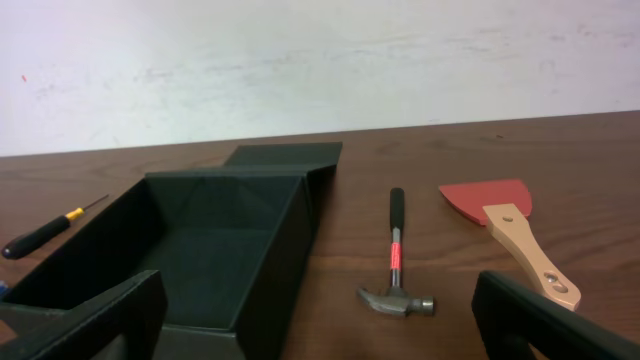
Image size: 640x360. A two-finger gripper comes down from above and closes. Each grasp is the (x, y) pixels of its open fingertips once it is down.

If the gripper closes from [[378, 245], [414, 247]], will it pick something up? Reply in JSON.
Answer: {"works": true}

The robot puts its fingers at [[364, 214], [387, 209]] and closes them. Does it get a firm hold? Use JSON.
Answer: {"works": false, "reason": "finger_hits_object"}

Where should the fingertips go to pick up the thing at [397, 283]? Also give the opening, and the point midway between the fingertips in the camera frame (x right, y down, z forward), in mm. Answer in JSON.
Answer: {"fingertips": [[380, 243], [413, 241]], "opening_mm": 34, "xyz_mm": [84, 67, 341]}

